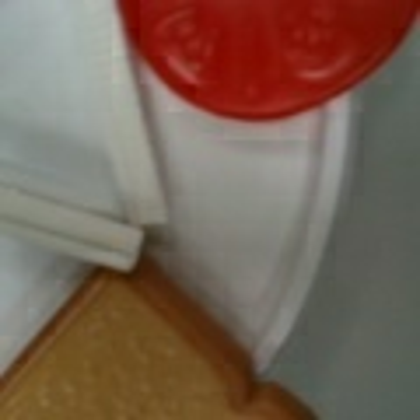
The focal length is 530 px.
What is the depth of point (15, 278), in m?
0.154
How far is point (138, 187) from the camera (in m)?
0.136
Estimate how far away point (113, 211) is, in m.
0.143
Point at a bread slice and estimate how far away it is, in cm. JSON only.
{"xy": [127, 348], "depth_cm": 14.4}
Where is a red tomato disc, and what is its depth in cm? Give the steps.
Position in the image: (239, 57)
Edge pixels: (148, 59), (383, 59)
Size in the image = 383 − 148 = 235 px
Physical size ≈ 5.4 cm
Depth = focal length × physical size / size in the image = 530 × 5.4 / 235 = 12.2 cm
